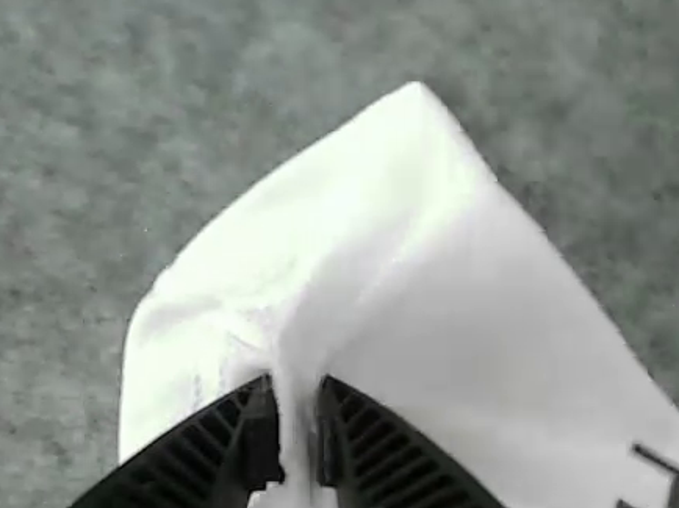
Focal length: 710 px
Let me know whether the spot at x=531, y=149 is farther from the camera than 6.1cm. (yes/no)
Yes.

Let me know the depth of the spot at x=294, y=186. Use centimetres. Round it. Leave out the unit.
11

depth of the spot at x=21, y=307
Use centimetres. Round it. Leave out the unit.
12

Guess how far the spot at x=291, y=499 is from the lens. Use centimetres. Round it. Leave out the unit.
13

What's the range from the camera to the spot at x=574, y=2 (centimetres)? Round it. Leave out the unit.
11

